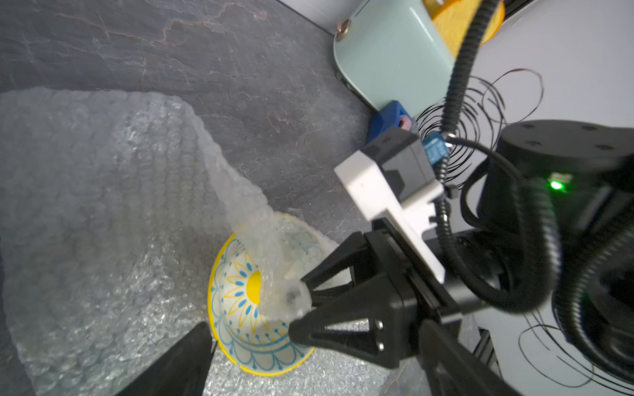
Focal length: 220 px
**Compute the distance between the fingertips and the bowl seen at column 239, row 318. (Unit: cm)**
12.2

